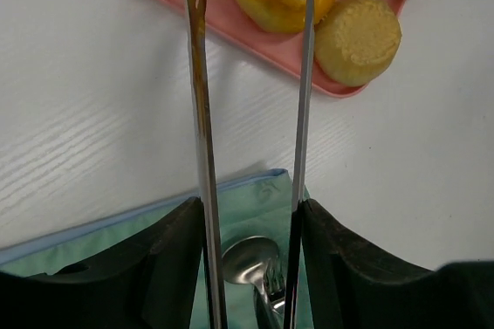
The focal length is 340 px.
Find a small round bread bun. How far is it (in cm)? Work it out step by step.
Position in the image: (360, 33)
Opposite edges: (328, 75), (387, 4)
Size in the image = √((387 − 328)² + (75 − 4)²) = 92 px
Real size ≈ 6.3 cm
Depth = focal length × real size / size in the image = 340 × 6.3 / 92 = 23.3 cm
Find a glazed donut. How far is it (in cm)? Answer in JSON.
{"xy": [276, 7], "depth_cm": 22.1}
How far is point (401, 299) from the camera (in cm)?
4.6
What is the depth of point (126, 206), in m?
0.24
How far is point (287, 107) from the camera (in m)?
0.27
